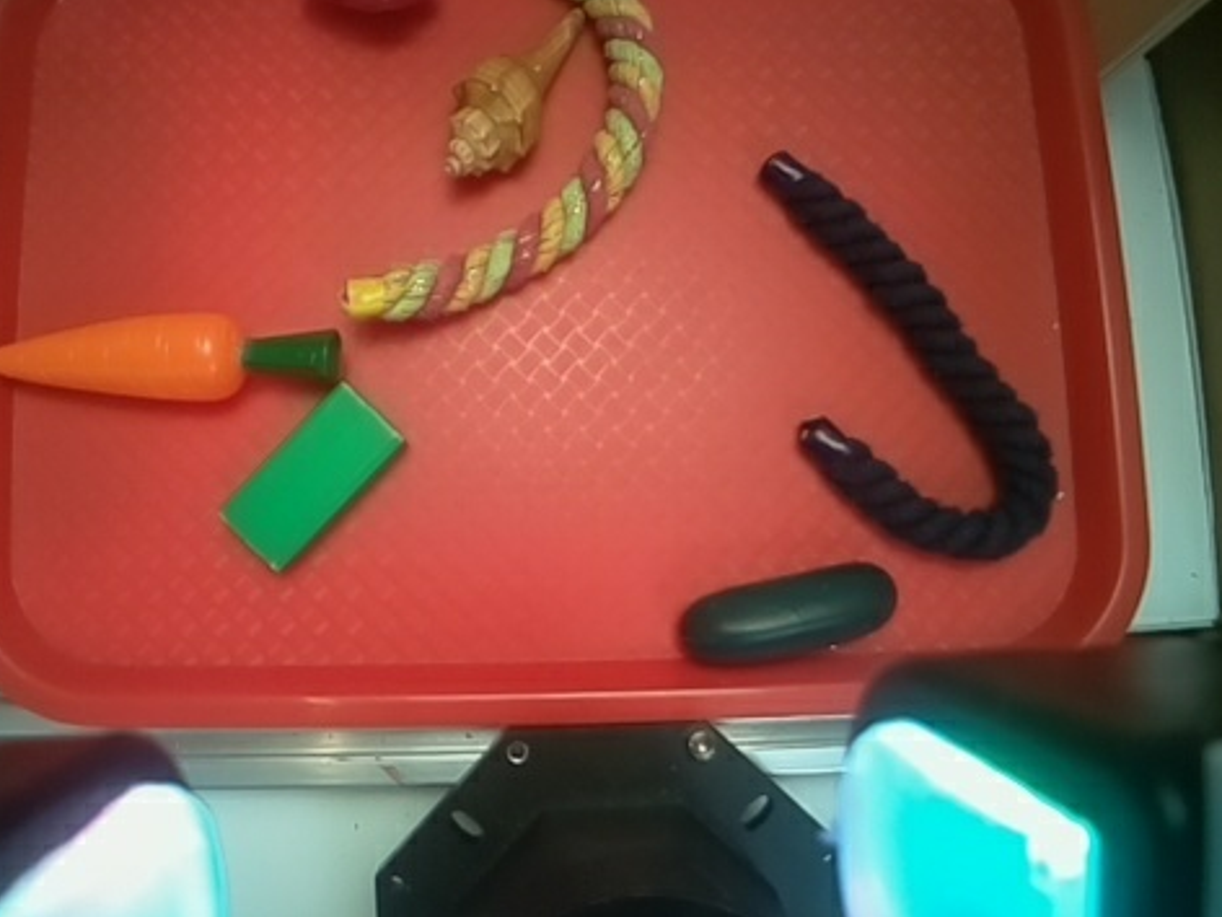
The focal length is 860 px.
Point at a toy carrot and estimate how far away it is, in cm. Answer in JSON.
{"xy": [182, 356], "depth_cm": 27.4}
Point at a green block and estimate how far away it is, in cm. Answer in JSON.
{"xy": [343, 446], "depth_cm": 27.9}
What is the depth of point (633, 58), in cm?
28.8
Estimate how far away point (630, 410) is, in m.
0.291
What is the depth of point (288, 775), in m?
0.288
